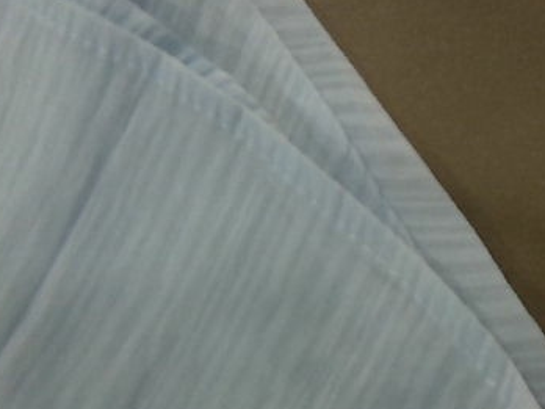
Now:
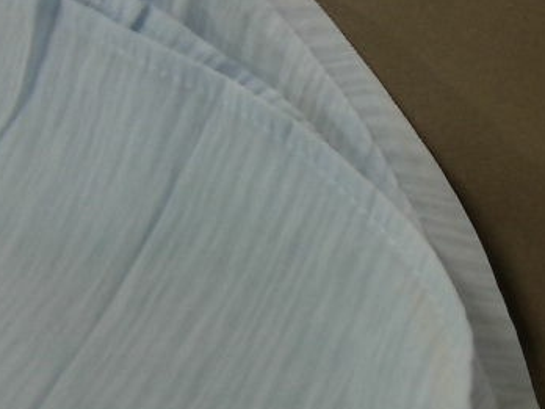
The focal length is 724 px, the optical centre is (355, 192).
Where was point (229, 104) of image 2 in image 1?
[166, 83]
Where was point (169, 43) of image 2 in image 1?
[100, 10]
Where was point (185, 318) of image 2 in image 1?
[108, 336]
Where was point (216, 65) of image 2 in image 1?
[156, 39]
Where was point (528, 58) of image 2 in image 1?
[520, 43]
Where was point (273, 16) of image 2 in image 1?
out of view
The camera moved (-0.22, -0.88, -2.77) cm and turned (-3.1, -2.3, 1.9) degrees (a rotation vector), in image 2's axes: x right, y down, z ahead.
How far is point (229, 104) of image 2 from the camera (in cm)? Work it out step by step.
Same point in image 1: (166, 83)
Lens distortion: small
Without the rotation = (166, 83) rotated by (3.1, 2.3, -1.9) degrees = (191, 50)
Shift in y = 50 - 104 = -54 px
Pixels from centre = 50 - 192 = -142 px
Depth = (focal length × move down - pixels from centre × move ahead) / shift = (724 × (-0.88) - (-142) × (-2.77)) / (-54) = (-637.12 - 393.34) / (-54) = -1030.46 / (-54) = 19.1 cm
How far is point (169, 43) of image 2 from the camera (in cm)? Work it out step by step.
Same point in image 1: (100, 10)
Lens distortion: small
Without the rotation = (100, 10) rotated by (3.1, 2.3, -1.9) degrees = (122, -21)
Shift in y = -21 - 43 = -64 px
Pixels from centre = -21 - 192 = -213 px
Depth = (focal length × move down - pixels from centre × move ahead) / shift = (724 × (-0.88) - (-213) × (-2.77)) / (-64) = (-637.12 - 590.01) / (-64) = -1227.13 / (-64) = 19.2 cm
